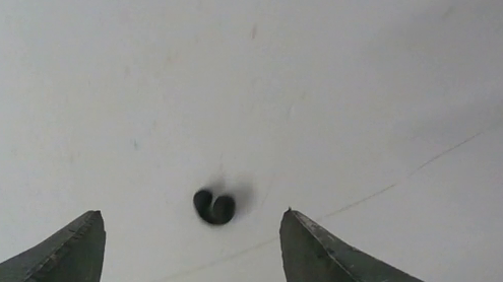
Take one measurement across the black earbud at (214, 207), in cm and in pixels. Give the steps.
Actual size: about 2.6 cm
Endpoints: (193, 202), (234, 213)
Size in pixels = sqrt((234 - 193)^2 + (213 - 202)^2) = 42 px
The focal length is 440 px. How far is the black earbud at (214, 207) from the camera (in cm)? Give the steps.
Distance from the camera = focal length * actual size / size in pixels = 440 * 2.6 / 42 = 27.2 cm
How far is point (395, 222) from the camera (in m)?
0.25
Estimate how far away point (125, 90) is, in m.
0.28
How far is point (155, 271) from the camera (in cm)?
28.2
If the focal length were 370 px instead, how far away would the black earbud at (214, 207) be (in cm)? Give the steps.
Distance from the camera = focal length * actual size / size in pixels = 370 * 2.6 / 42 = 22.9 cm
